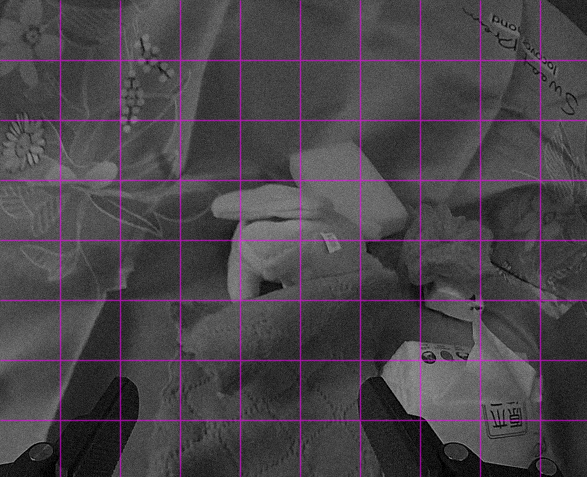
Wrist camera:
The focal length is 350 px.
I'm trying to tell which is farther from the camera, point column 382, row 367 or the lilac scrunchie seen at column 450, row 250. lilac scrunchie seen at column 450, row 250
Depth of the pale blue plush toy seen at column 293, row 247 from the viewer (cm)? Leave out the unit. 18.2
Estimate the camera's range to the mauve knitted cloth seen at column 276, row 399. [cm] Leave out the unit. 17.5
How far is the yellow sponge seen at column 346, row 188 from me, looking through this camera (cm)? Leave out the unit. 26.8
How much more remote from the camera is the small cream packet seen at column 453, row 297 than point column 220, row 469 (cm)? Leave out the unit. 12.6
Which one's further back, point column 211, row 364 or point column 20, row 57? point column 20, row 57
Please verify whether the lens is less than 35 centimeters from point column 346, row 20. Yep.
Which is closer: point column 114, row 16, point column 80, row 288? point column 80, row 288
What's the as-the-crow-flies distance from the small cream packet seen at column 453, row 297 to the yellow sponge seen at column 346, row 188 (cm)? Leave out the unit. 12.7
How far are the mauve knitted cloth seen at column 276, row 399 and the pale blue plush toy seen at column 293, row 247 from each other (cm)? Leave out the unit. 8.4
